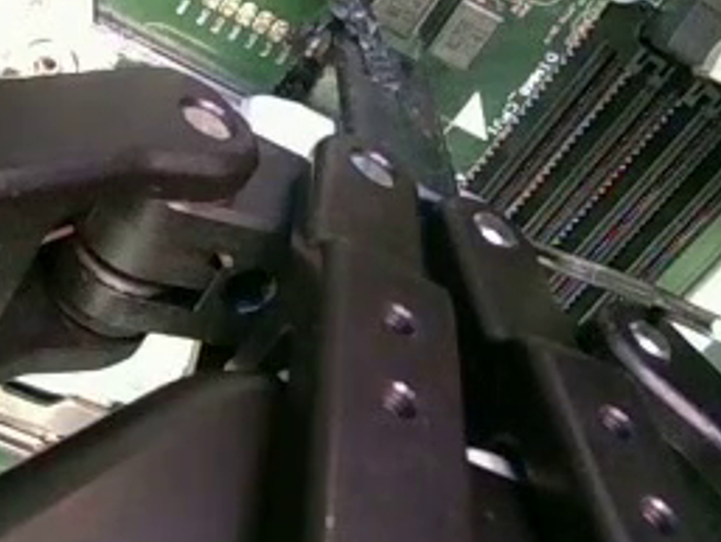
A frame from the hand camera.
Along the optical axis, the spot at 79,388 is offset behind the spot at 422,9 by 1.7 in.
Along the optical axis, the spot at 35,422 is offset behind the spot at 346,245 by 3.9 in.
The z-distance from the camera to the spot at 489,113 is 6.8 in.
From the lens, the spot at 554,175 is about 7.1 in away.
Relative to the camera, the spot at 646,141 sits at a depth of 7.0 in.
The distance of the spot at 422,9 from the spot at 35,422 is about 4.1 in.
